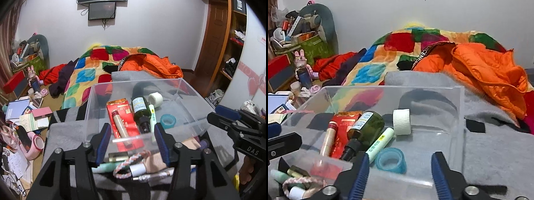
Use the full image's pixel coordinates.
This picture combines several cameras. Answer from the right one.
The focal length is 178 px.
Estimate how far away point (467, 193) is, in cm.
7.2
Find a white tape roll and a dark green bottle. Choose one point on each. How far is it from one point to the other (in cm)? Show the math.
White tape roll: at (402, 118), depth ≈ 26.6 cm
Dark green bottle: at (368, 125), depth ≈ 26.1 cm
Gap in the image plane ≈ 5.2 cm
Depth gap = 26.6 - 26.1 = 0.5 cm
Straight-line distance = sqrt(gap in the image plane^2 + depth gap^2) = sqrt(5.2^2 + 0.5^2) = 5.2 cm
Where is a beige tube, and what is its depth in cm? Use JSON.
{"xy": [329, 138], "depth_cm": 28.1}
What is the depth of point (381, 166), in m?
0.219
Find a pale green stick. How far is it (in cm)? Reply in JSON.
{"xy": [380, 142], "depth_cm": 25.7}
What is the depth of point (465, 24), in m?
1.447
